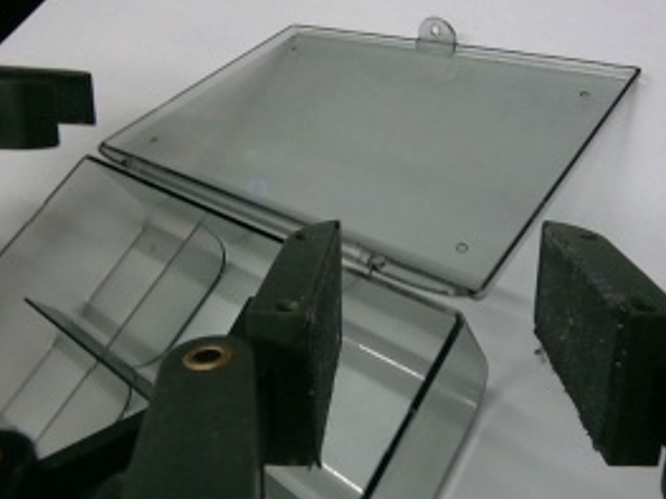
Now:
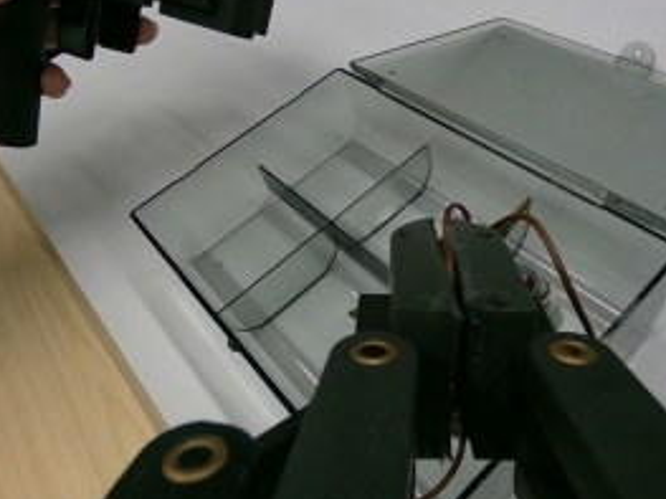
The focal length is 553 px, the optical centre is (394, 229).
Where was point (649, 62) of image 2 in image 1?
[449, 37]
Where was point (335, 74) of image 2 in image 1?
[83, 165]
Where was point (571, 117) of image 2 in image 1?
[375, 130]
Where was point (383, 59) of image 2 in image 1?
[173, 112]
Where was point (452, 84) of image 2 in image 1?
[247, 123]
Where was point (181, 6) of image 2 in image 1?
moved
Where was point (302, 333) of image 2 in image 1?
out of view
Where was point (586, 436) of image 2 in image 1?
on the gripper
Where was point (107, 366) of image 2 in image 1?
out of view
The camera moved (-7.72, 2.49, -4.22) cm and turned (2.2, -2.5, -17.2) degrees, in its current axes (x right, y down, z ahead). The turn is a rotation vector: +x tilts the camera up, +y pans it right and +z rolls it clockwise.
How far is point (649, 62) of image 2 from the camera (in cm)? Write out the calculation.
Same point in image 1: (449, 37)
Lens distortion: small
Corrected for the turn = (449, 37) rotated by (-2.2, 2.5, 17.2) degrees = (523, 87)
Disparity in x = 523 - 649 = -126 px
Pixels from centre = 523 - 394 = 129 px
Depth = (focal length * move right - pixels from centre * move ahead) / disparity = (553 * (-7.72) - 129 * (-4.22)) / (-126) = (-4269.16 - (-544.38)) / (-126) = -3724.78 / (-126) = 29.6 cm
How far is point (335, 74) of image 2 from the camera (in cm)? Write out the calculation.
Same point in image 1: (83, 165)
Lens distortion: small
Corrected for the turn = (83, 165) rotated by (-2.2, 2.5, 17.2) degrees = (144, 104)
Disparity in x = 144 - 335 = -191 px
Pixels from centre = 144 - 394 = -250 px
Depth = (focal length * move right - pixels from centre * move ahead) / disparity = (553 * (-7.72) - (-250) * (-4.22)) / (-191) = (-4269.16 - 1055) / (-191) = -5324.16 / (-191) = 27.9 cm
